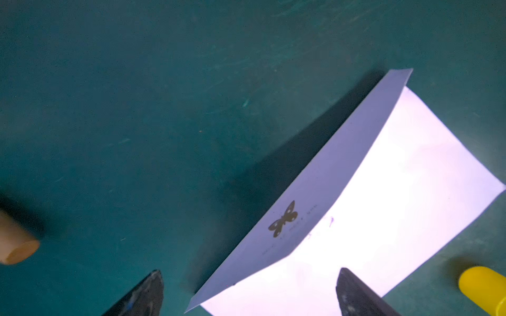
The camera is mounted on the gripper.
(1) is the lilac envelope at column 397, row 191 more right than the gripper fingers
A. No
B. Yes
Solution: B
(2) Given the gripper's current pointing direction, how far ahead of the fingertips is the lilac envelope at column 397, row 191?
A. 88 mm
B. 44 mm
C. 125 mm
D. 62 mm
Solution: B
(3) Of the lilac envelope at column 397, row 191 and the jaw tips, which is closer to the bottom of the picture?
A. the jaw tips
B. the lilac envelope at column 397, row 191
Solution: A
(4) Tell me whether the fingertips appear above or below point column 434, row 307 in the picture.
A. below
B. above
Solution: B
